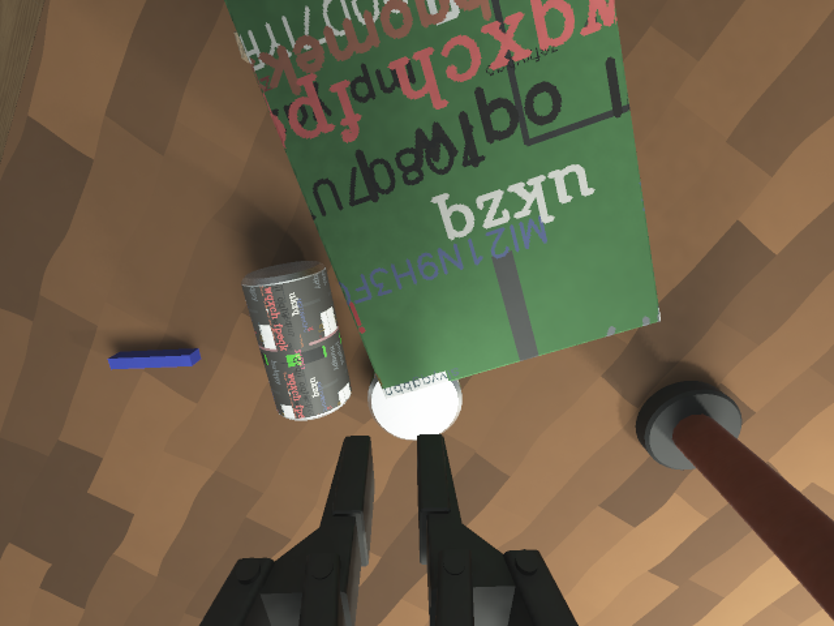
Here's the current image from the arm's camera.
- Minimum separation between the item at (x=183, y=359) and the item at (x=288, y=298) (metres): 0.080
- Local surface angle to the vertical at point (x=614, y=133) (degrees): 90
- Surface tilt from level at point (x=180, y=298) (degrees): 0
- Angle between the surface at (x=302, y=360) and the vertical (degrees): 72
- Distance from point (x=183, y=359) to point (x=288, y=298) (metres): 0.149
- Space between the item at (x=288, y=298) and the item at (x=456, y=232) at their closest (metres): 0.060
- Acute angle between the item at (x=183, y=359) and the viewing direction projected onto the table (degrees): 85
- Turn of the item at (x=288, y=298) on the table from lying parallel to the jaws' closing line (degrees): 83
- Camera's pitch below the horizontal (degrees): 71
